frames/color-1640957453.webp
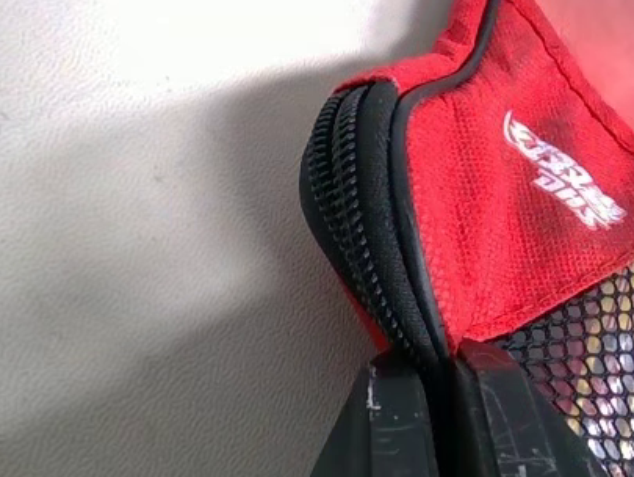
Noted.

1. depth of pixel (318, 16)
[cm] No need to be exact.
16 centimeters.
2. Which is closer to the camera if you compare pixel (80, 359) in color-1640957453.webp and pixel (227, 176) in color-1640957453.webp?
Pixel (80, 359) in color-1640957453.webp.
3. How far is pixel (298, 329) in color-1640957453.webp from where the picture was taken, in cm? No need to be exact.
12 centimeters.
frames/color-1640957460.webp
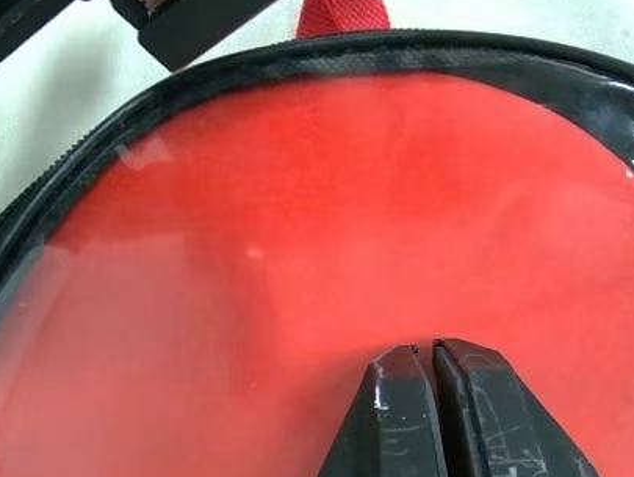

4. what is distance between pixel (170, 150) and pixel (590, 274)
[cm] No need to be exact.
9 centimeters.
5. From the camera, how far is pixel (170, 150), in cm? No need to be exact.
13 centimeters.
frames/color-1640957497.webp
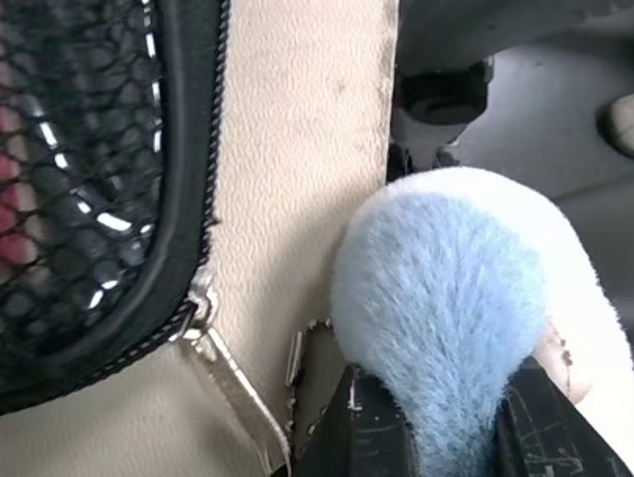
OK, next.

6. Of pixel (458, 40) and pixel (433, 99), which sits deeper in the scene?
Pixel (433, 99).
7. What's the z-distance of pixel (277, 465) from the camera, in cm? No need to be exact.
10 centimeters.
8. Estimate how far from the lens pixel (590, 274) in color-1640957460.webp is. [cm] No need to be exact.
11 centimeters.
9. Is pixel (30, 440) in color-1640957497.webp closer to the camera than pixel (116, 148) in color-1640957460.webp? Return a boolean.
True
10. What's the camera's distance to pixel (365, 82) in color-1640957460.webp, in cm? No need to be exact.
13 centimeters.
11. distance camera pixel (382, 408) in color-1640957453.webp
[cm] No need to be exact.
7 centimeters.
